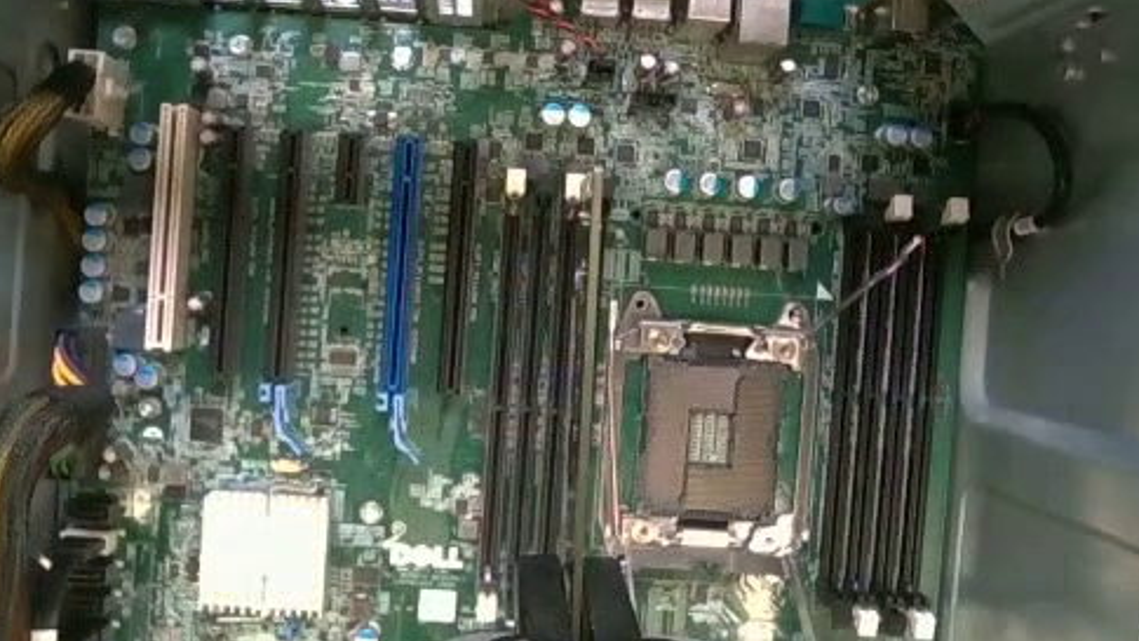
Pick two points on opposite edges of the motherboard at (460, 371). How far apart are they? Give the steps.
Real span ≈ 30.8 cm
Opposite edges: (111, 380), (956, 360)
Apparent span = √((956 − 111)² + (380 − 360)²) = 845 px
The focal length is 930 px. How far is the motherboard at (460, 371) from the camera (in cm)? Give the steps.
Distance from the camera = focal length × real span ÷ apparent span = 930 × 30.8 ÷ 845 = 33.9 cm
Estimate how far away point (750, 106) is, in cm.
33.3
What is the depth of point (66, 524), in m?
0.329
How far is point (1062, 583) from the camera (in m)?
0.276
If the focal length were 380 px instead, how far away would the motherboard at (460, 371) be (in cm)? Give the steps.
Distance from the camera = focal length × real span ÷ apparent span = 380 × 30.8 ÷ 845 = 13.9 cm
